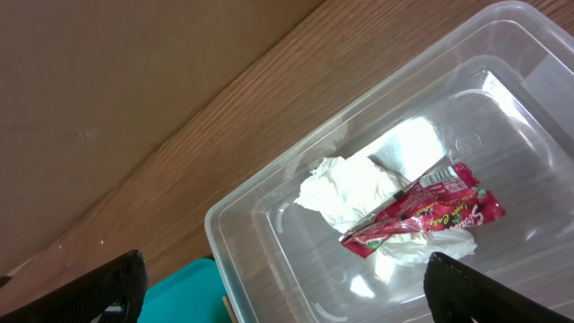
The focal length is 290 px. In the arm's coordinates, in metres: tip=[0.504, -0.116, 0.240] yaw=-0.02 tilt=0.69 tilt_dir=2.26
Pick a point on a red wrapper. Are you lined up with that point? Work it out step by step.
Red wrapper: at (445, 202)
Spot straight below the gripper: (383, 213)
Error right in the image ≈ 0.050 m
Error up in the image ≈ 0.011 m
Image right, in the arm's axes = (cos(yaw), sin(yaw)) = (cos(-0.02), sin(-0.02)) = (1.000, -0.020)
Image up, in the arm's axes = (-sin(yaw), cos(yaw)) = (0.020, 1.000)
Move = error right * image right + error up * image up = 0.050 * (1.000, -0.020) + 0.011 * (0.020, 1.000) = (0.050, 0.010) m
Target = tip + move = (0.504, -0.116) + (0.050, 0.010) = (0.554, -0.106) m
Distance to move = sqrt(0.050^2 + 0.010^2) = 0.051 m
Lined up (within 0.02 m)? 0.051 >= 0.02, so no
